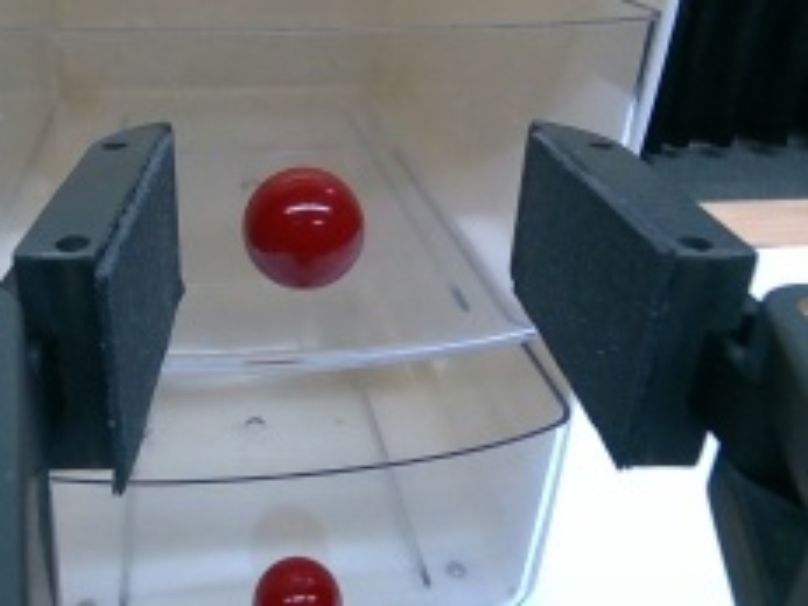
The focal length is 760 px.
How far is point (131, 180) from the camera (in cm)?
9.0
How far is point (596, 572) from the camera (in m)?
0.219
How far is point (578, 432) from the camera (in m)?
0.271
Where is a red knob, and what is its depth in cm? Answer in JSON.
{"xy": [302, 225], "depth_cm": 10.4}
